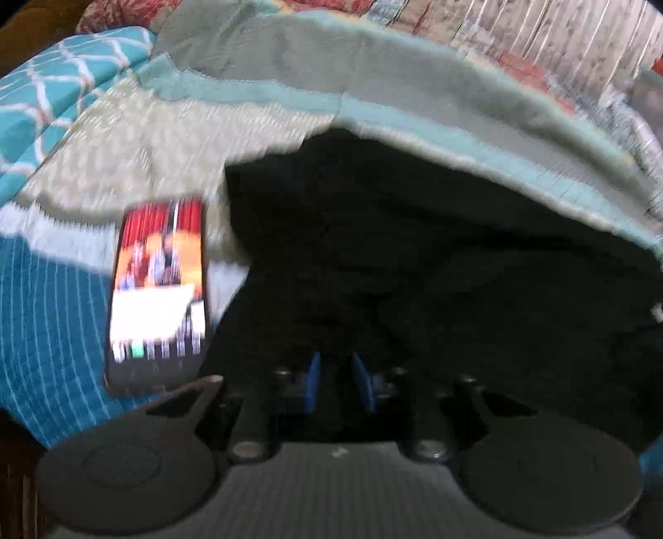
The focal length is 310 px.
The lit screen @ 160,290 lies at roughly 0.186 m from the camera.
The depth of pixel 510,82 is 0.501 m.
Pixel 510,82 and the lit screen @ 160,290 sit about 0.750 m from each other.
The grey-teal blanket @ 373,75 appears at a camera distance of 0.493 m.
